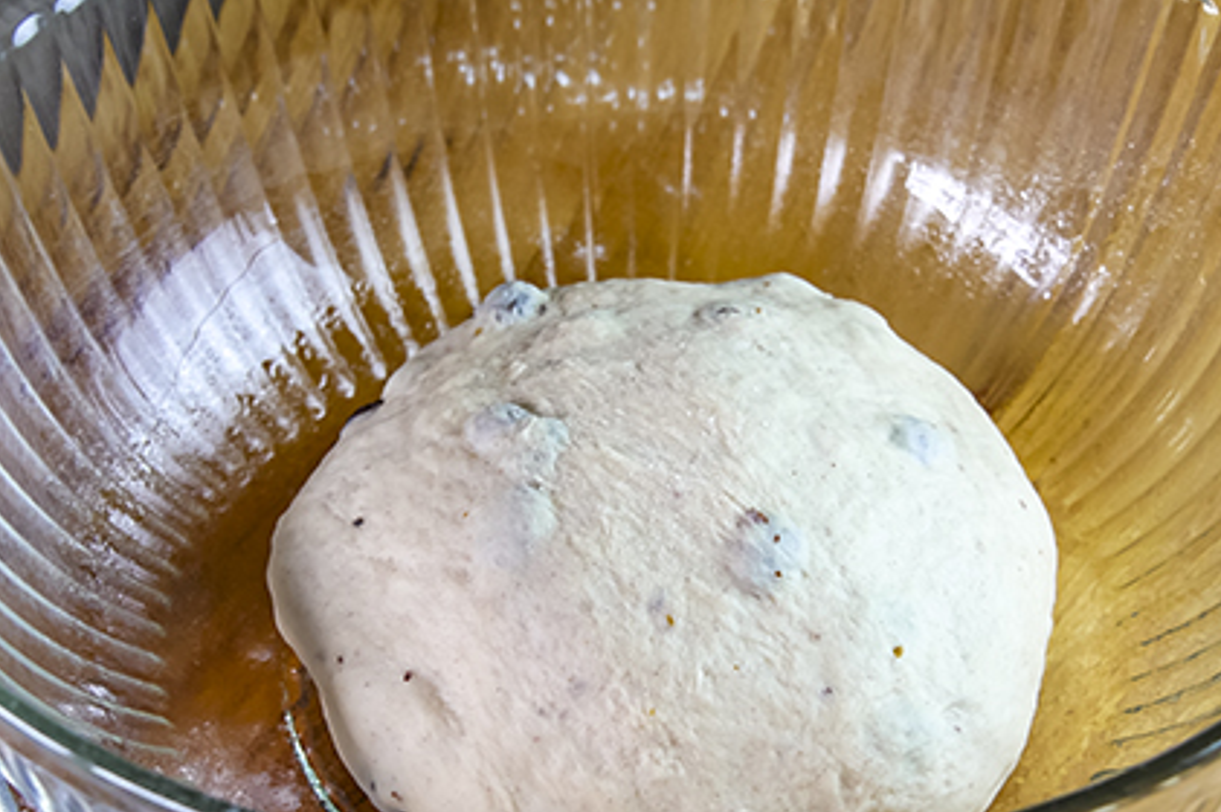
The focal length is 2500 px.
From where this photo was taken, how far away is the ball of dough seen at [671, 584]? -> The ball of dough seen at [671, 584] sits about 436 millimetres away.
